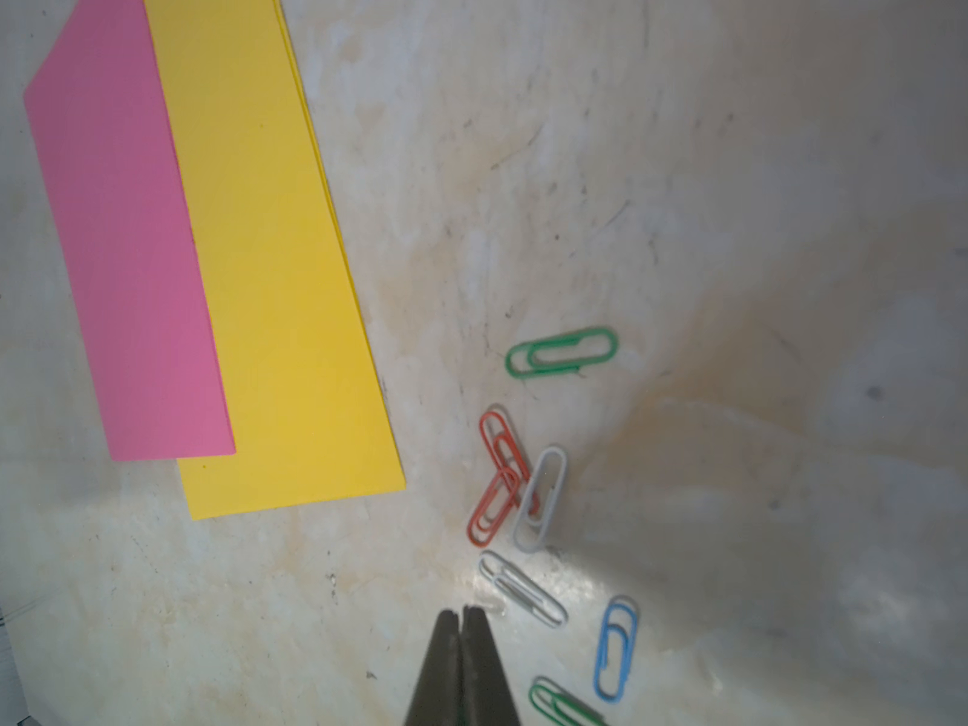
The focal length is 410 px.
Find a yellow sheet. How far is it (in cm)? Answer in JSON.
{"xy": [308, 414], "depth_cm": 15.1}
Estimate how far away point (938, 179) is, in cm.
6.4
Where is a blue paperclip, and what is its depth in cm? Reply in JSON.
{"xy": [618, 601], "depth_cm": 10.1}
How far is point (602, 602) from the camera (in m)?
0.104
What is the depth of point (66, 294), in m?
0.253
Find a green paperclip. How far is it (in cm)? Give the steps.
Pixel: (562, 341)
Opposite edges: (505, 366), (617, 342)
Apparent size = √((617 - 505)² + (366 - 342)²) = 115 px
Actual size ≈ 2.8 cm
Depth = focal length · actual size / apparent size = 410 · 2.8 / 115 = 10.0 cm
